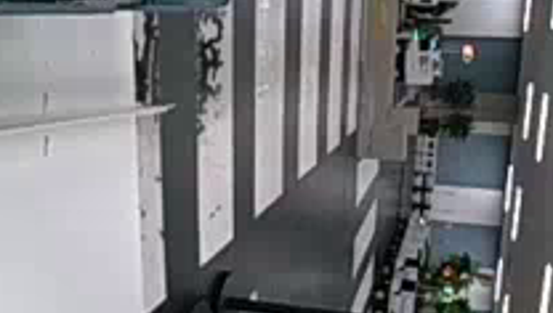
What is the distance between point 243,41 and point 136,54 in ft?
3.352

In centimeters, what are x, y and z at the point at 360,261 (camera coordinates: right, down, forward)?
(114.2, 142.8, 776.8)

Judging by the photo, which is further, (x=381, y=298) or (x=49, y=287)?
(x=381, y=298)

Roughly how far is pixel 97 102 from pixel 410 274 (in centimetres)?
992.1

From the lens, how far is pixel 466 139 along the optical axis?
1343.3 cm

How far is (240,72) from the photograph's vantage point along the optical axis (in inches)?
117.02

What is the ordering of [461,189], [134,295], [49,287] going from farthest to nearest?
[461,189] > [134,295] > [49,287]

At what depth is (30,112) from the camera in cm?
47.7

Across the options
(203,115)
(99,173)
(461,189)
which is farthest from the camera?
(461,189)

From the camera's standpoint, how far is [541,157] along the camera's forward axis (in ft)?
33.207

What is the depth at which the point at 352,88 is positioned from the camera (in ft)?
19.934

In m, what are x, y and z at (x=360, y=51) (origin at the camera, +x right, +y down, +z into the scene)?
(0.933, -1.162, 6.376)

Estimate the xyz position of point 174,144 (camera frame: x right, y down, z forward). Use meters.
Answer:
(-0.407, -0.047, 2.334)

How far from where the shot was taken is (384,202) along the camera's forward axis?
33.086ft

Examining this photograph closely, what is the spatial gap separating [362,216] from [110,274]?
7168 millimetres

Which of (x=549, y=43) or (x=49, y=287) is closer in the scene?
(x=49, y=287)

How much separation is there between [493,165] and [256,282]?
11.053 meters

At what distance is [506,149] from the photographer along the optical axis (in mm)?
13127

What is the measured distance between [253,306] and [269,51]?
1447 millimetres

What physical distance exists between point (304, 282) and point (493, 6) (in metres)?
10.576

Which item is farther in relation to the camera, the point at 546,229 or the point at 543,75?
the point at 543,75

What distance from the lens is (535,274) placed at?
920.6 centimetres

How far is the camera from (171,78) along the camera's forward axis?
89.59 inches
